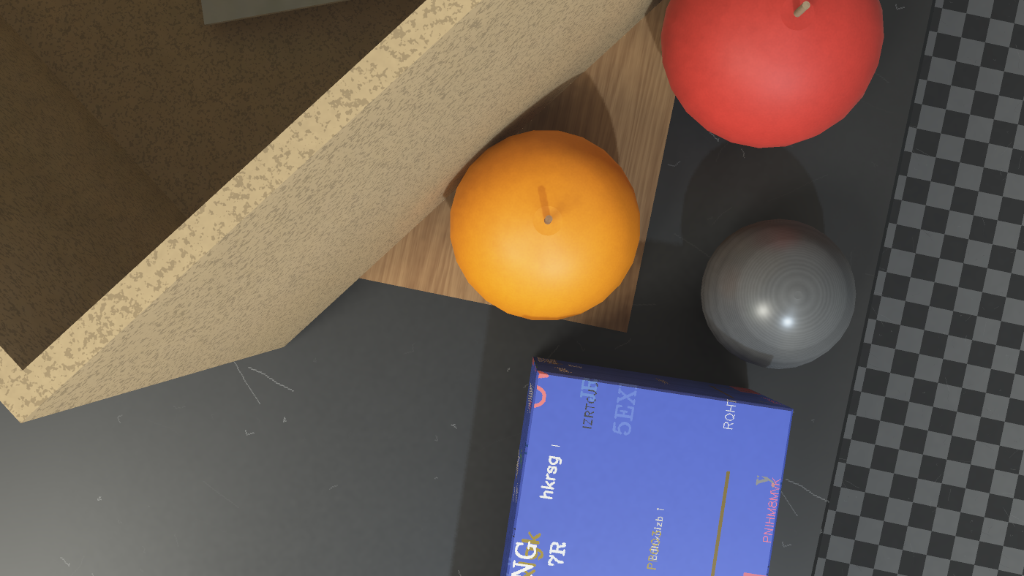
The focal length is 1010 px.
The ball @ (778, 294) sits 0.355 m from the camera.
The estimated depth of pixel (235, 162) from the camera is 0.407 m.
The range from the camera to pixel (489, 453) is 0.412 m.
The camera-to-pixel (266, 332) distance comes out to 0.338 m.
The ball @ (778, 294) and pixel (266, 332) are 0.178 m apart.
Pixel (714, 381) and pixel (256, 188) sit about 0.264 m from each other.
